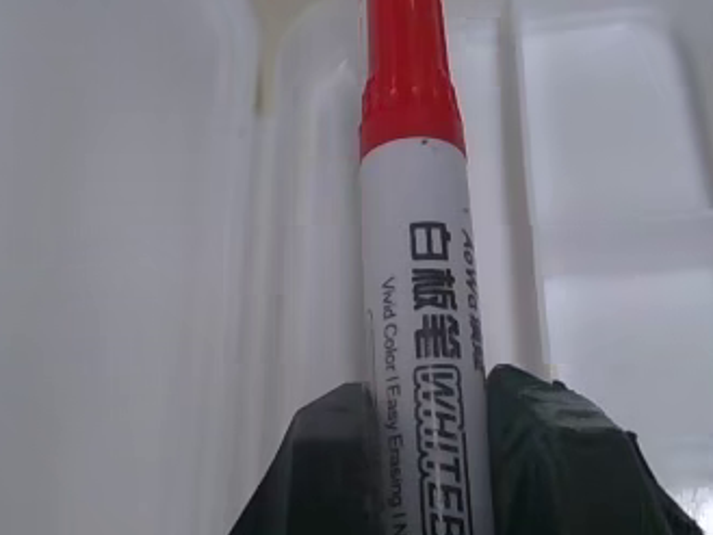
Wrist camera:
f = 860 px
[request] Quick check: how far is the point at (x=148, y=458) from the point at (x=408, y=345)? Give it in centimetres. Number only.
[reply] 6.0
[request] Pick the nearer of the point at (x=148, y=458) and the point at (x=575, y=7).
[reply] point at (x=148, y=458)
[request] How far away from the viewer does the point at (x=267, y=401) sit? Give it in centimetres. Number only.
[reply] 15.0
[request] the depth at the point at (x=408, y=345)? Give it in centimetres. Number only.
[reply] 9.4
